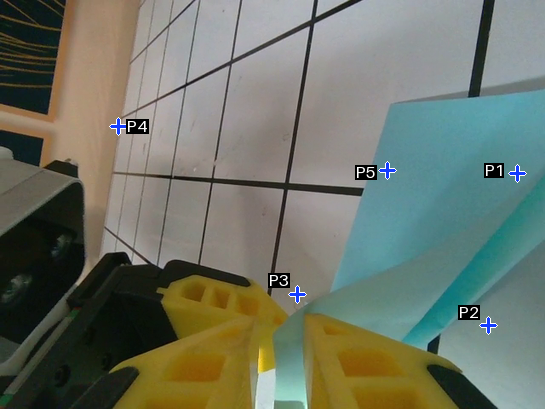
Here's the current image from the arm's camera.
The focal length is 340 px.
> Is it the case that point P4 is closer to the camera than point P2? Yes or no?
no
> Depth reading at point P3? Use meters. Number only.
0.182
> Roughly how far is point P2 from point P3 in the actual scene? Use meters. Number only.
0.094
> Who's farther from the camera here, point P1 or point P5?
point P5
